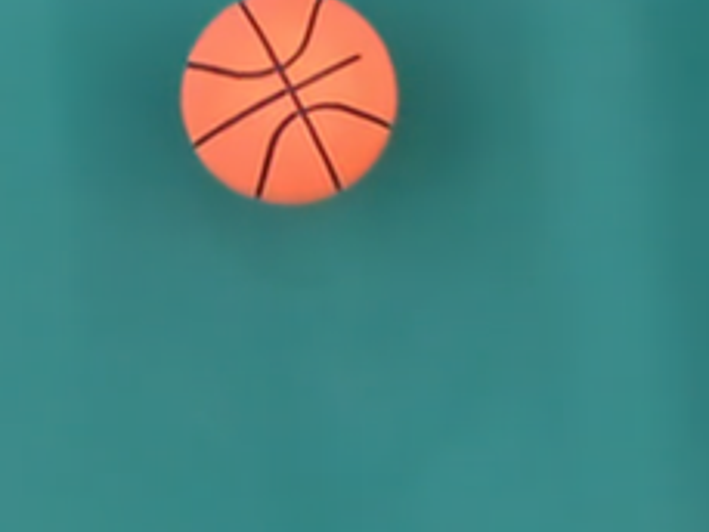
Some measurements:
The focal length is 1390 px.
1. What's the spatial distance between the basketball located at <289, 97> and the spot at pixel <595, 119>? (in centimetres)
10.9 centimetres
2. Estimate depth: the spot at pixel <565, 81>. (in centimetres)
43.0 centimetres
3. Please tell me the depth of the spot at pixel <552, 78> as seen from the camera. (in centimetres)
43.0 centimetres
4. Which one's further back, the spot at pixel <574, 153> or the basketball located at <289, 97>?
The spot at pixel <574, 153>
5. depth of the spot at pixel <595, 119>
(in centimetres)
43.1 centimetres
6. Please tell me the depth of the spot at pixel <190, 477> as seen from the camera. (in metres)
0.431 metres
